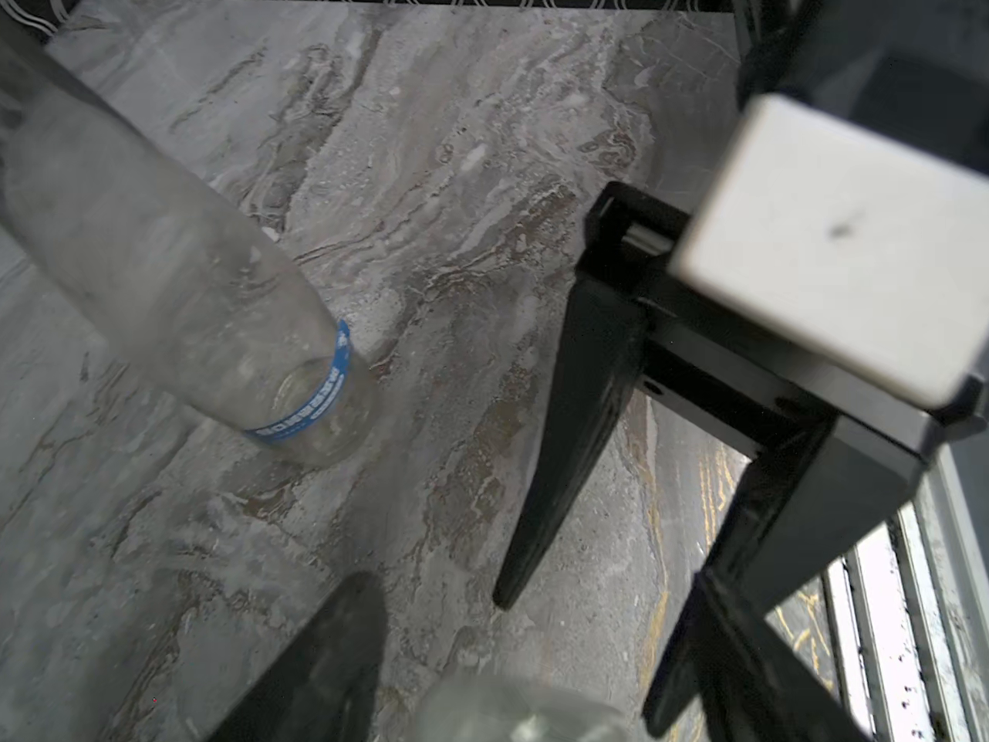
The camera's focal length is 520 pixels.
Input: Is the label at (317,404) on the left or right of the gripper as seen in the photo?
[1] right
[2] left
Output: [2]
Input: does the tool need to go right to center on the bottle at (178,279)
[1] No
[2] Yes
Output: [1]
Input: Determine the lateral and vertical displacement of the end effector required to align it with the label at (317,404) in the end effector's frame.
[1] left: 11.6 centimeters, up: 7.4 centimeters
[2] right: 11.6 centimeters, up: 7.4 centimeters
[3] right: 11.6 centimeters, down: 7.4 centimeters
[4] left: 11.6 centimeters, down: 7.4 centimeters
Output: [4]
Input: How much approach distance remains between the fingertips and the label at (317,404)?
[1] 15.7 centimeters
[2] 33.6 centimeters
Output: [1]
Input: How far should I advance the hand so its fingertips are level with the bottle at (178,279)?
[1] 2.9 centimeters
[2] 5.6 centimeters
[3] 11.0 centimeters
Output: [3]
